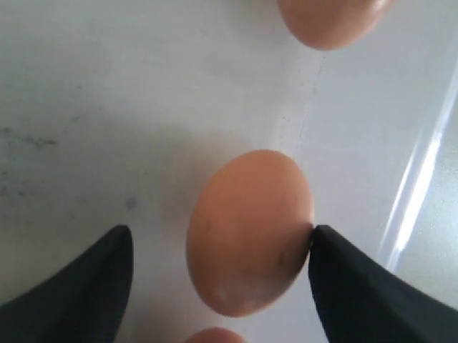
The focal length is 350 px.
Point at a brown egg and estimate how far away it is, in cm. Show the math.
Pixel: (250, 226)
Edges: (234, 316), (264, 150)
Apparent size = √((264 − 234)² + (316 − 150)²) = 169 px
Physical size ≈ 5.5 cm
Depth = focal length × physical size ÷ apparent size = 350 × 5.5 ÷ 169 = 11.4 cm
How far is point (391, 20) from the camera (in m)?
0.156
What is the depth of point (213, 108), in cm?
13.6
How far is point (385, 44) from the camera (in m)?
0.157
